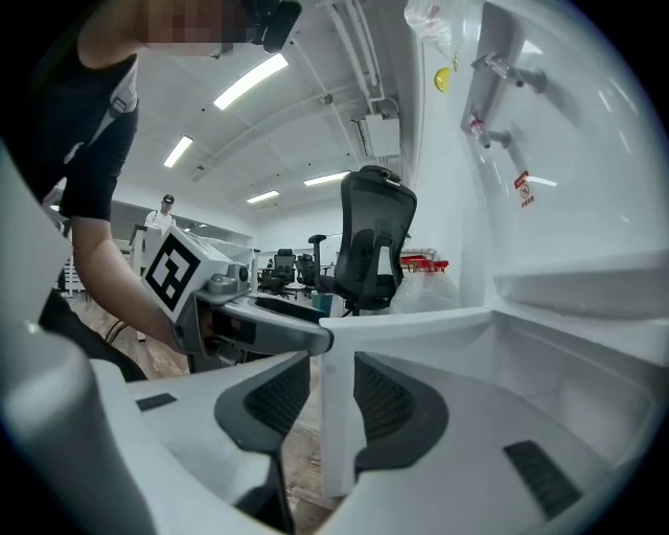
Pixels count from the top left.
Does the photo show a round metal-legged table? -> no
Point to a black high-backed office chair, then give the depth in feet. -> column 370, row 247, 2.8 ft
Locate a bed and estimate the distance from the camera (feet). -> I can't find the bed in this picture.
